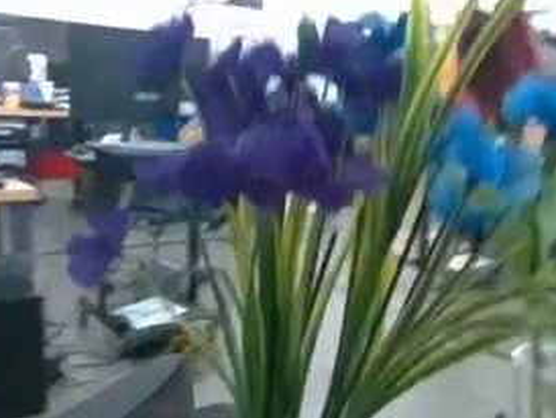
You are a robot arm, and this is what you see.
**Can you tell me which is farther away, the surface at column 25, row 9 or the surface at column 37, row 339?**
The surface at column 25, row 9 sits farther back.

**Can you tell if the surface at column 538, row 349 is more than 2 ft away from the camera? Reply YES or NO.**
NO.

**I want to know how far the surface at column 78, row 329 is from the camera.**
Depth: 10.8 ft.

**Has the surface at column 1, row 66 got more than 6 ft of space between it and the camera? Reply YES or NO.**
YES.

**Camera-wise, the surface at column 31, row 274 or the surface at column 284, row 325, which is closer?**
The surface at column 284, row 325 is the nearer one.

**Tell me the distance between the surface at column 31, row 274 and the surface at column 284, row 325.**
Around 8.4 ft.

